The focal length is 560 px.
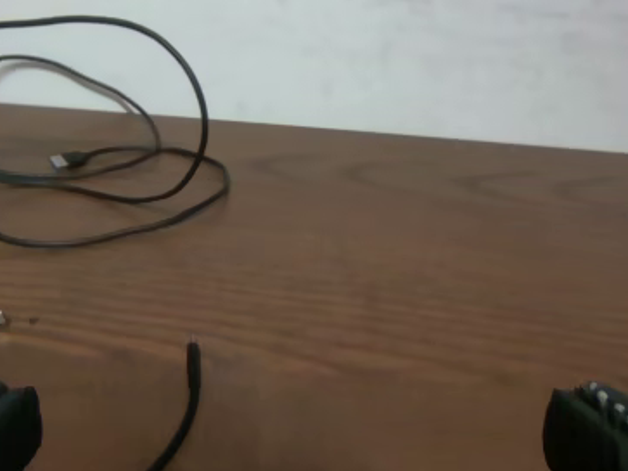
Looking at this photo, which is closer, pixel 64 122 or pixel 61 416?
pixel 61 416

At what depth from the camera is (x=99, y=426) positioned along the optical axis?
28.0 cm

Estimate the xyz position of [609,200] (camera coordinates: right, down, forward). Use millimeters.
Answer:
(276, -34, 531)

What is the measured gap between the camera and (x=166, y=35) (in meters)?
0.558

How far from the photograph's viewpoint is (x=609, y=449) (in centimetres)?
7.8

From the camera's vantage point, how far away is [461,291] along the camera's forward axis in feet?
1.298

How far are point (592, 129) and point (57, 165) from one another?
0.544 m

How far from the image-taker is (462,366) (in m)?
0.337

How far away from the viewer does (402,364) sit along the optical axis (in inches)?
13.15

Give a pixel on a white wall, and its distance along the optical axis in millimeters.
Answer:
[431, 7], 545 millimeters

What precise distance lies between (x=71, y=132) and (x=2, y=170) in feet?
0.299

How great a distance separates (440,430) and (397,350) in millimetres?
58

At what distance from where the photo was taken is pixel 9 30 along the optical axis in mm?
555

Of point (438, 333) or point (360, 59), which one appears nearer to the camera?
point (438, 333)

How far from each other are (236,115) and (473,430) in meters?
0.417

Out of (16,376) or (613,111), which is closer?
(16,376)

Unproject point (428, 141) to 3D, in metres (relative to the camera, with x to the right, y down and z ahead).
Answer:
(0.122, -0.102, 0.604)

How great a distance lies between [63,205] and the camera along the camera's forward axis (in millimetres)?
443
